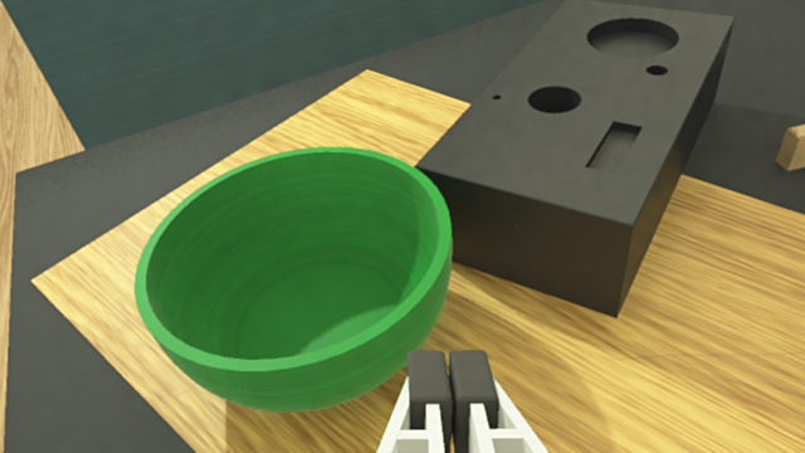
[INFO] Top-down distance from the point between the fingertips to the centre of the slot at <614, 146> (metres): 0.155
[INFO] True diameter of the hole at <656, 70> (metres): 0.010
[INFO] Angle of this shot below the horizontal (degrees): 42
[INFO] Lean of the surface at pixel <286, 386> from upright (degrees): 3
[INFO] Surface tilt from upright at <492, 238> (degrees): 0
